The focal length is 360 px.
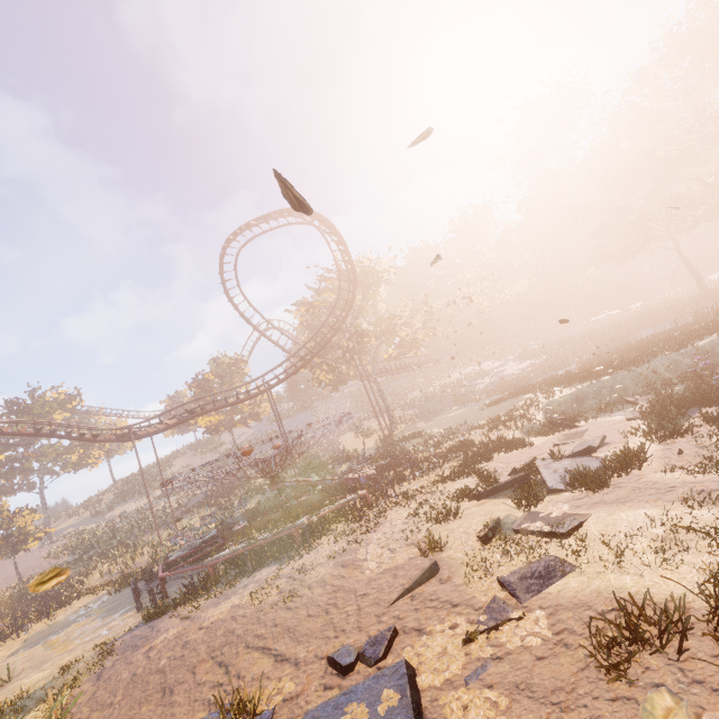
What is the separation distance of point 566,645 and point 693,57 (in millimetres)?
70590

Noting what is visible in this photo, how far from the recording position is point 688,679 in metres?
3.50

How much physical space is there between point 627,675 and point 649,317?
50997 millimetres

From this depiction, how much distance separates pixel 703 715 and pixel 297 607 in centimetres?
700

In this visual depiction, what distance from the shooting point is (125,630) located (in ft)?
36.2

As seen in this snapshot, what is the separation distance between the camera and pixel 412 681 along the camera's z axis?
472 cm

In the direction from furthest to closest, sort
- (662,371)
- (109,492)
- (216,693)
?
(109,492)
(662,371)
(216,693)

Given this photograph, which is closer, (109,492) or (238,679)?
(238,679)

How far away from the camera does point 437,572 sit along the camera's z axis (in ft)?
24.7

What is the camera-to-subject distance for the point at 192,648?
26.3ft

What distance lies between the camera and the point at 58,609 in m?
20.8

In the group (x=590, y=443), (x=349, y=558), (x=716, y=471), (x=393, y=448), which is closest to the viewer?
(x=716, y=471)

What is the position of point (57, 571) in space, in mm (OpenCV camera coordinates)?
(-2771, 1946, 3303)

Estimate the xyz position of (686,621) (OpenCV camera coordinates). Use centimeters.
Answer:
(332, 266, 364)

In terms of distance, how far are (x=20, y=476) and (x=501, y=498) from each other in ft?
224

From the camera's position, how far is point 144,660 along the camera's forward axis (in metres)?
8.36

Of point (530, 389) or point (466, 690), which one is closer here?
point (466, 690)

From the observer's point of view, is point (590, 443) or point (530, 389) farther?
point (530, 389)

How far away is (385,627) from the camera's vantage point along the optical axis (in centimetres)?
637

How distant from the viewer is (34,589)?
3.12 m

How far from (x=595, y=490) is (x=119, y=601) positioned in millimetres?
20134

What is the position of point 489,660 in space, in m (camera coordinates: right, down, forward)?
(1.70, 3.93, 4.71)

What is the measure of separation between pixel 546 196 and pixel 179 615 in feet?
215
